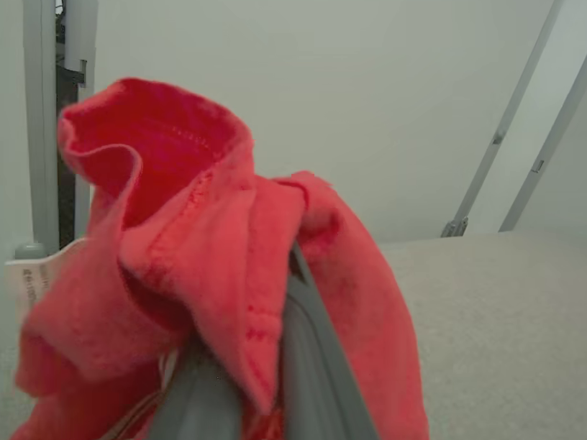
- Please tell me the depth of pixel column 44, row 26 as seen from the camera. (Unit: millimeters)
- 366 millimeters, roughly.
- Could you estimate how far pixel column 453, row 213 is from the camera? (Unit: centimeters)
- That's 116.8 centimeters.
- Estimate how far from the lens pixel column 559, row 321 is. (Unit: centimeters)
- The depth is 35.3 centimeters.
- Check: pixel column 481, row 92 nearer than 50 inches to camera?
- Yes
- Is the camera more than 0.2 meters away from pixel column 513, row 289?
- Yes
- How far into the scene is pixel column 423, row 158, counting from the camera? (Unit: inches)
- I'd say 36.1 inches.
